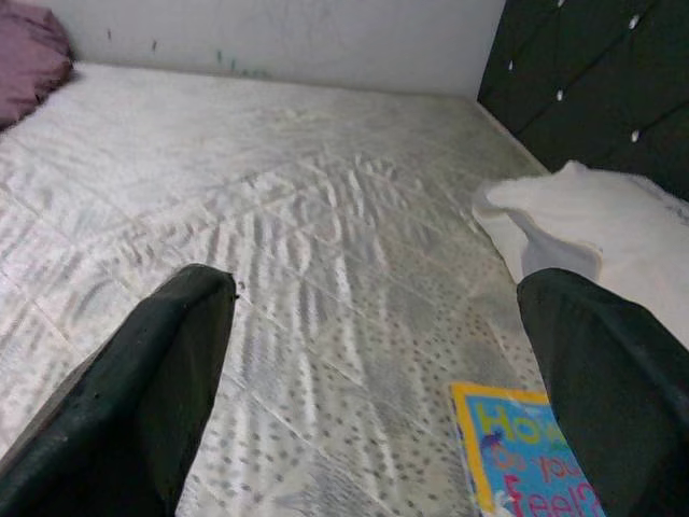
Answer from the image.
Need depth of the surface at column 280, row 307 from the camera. About 619 mm.
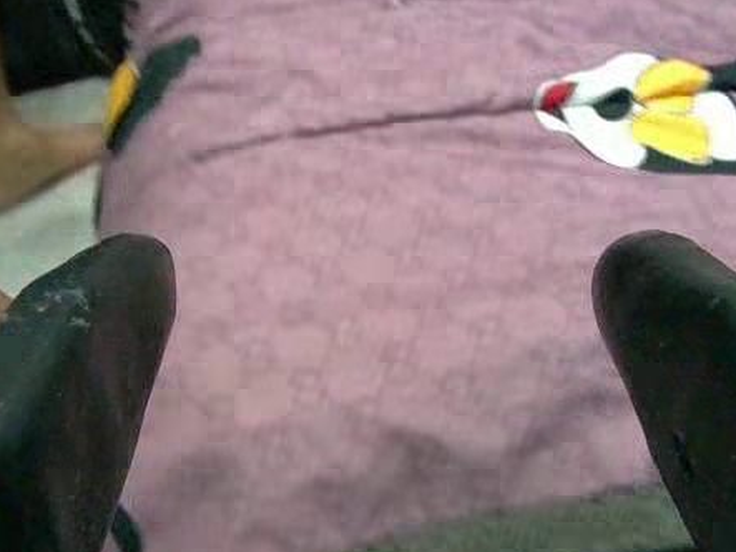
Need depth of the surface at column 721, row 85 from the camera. About 359 mm.
